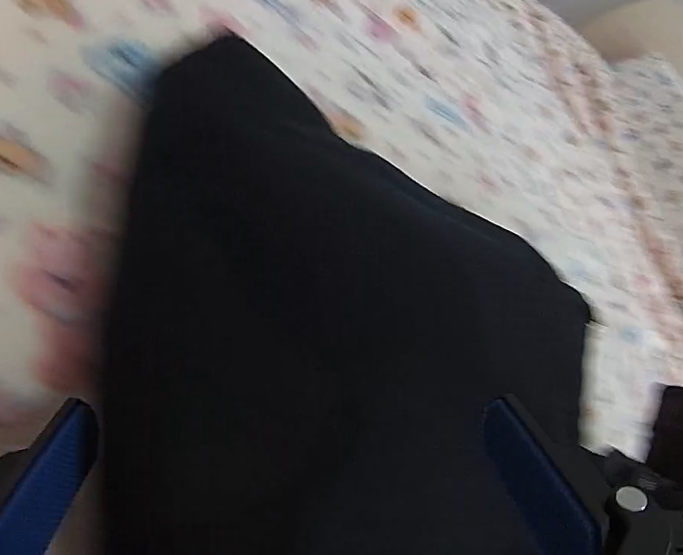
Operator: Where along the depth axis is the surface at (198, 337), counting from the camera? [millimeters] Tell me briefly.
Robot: The estimated depth of the surface at (198, 337) from the camera is 134 millimeters.
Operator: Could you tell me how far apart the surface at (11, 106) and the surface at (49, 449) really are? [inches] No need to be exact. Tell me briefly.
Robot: A string stretched from the surface at (11, 106) to the surface at (49, 449) would measure 5 inches.
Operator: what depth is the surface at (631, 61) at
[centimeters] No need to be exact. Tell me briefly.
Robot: The depth of the surface at (631, 61) is 107 centimeters.
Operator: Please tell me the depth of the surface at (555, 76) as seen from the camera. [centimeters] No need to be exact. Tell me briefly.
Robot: The distance between the lens and the surface at (555, 76) is 93 centimeters.
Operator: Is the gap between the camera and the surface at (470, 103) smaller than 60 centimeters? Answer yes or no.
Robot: Yes
